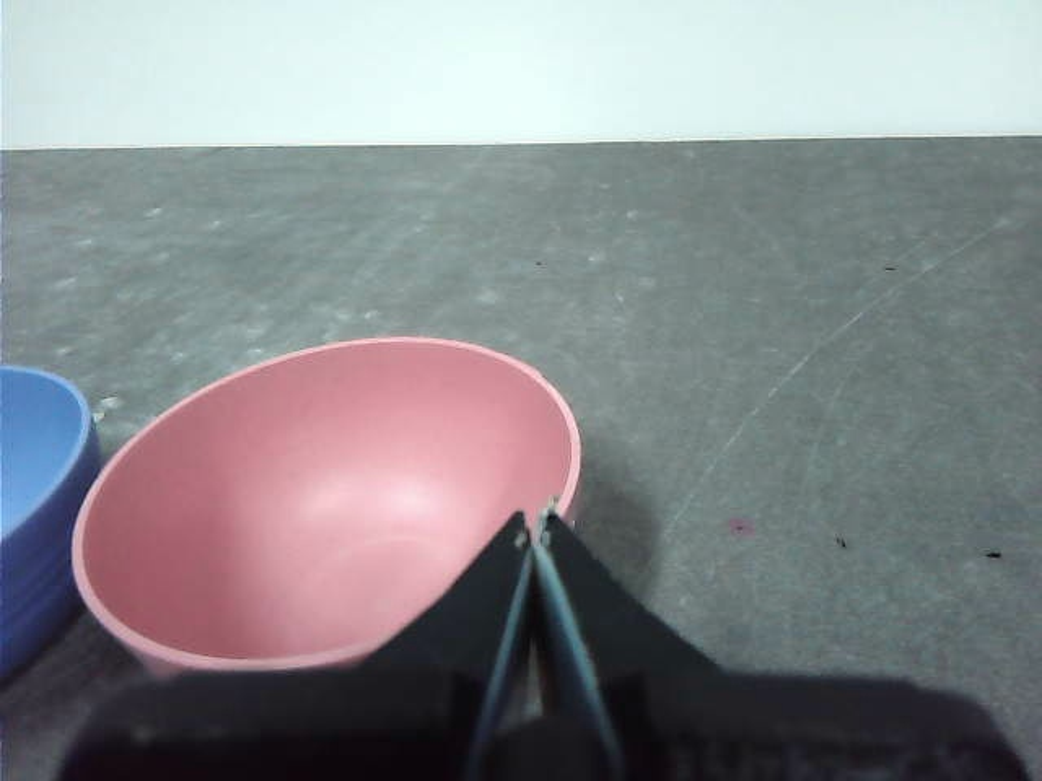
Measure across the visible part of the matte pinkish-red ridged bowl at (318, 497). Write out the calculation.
Physical size ~ 14.6 cm
Edges: (120, 637), (512, 358)
Size in pixels = sqrt((512 - 120)**2 + (637 - 358)**2) = 481 px
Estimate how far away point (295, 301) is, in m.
0.485
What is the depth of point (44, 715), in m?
0.245
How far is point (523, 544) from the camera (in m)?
0.113
